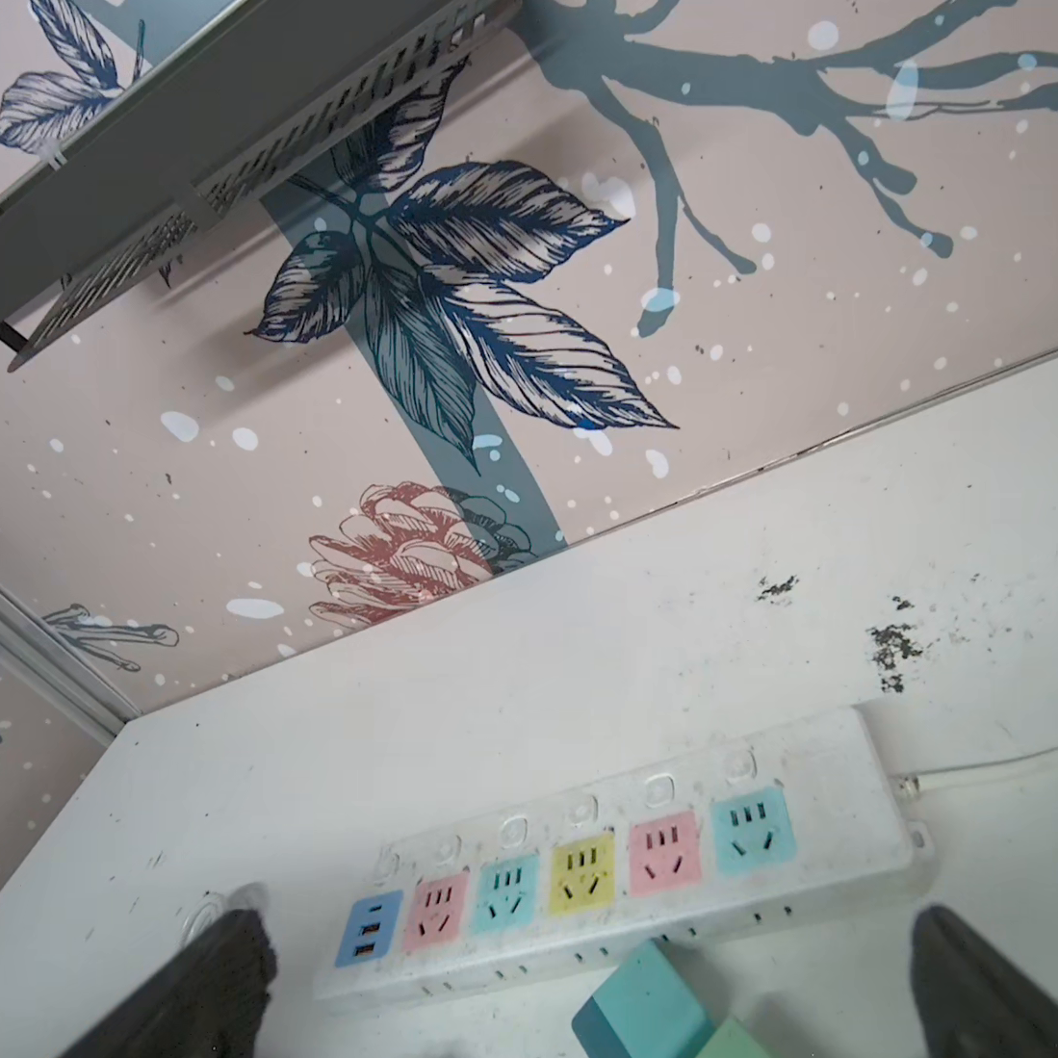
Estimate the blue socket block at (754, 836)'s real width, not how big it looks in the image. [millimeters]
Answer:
34 millimeters
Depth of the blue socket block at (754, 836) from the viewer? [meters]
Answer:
0.283 meters
